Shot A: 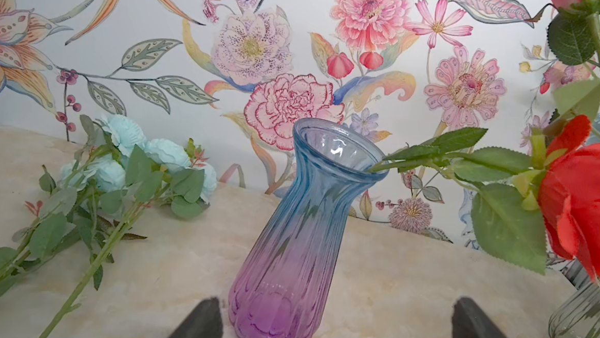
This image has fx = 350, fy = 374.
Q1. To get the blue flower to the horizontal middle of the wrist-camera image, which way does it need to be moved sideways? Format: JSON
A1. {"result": "right"}

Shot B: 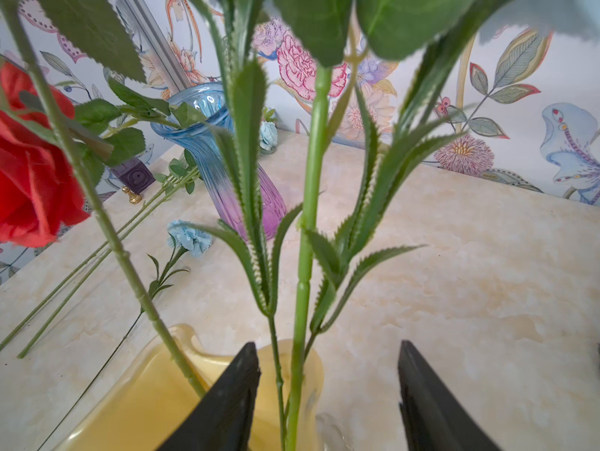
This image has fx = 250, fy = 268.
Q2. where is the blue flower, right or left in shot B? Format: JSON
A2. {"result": "left"}

